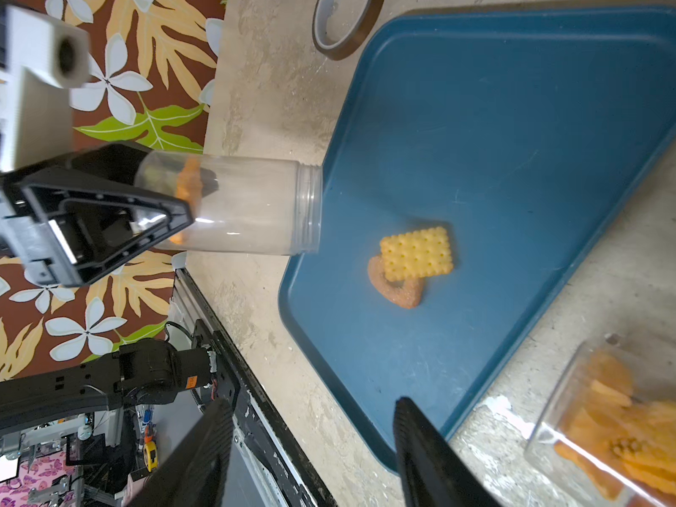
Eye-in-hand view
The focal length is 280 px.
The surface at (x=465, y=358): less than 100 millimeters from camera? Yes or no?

no

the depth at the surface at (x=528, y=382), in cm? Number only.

18.6

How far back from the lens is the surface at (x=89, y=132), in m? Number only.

0.498

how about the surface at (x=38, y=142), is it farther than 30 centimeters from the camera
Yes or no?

no

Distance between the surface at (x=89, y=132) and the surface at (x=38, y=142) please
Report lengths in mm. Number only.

473

